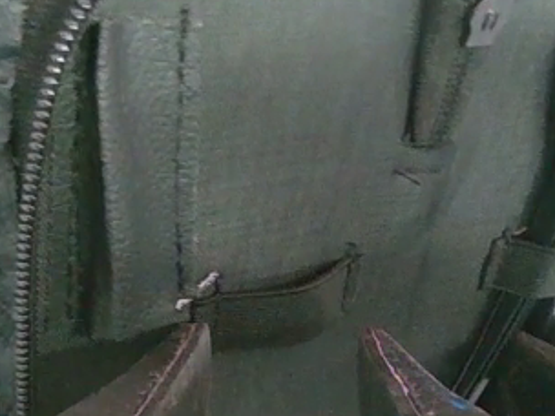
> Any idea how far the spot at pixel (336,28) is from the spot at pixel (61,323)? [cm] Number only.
7.5
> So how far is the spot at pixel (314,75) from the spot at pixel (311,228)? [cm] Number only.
3.3
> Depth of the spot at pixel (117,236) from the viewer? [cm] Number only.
13.0
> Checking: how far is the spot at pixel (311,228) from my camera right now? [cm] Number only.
15.2
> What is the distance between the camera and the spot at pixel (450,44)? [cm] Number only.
14.7
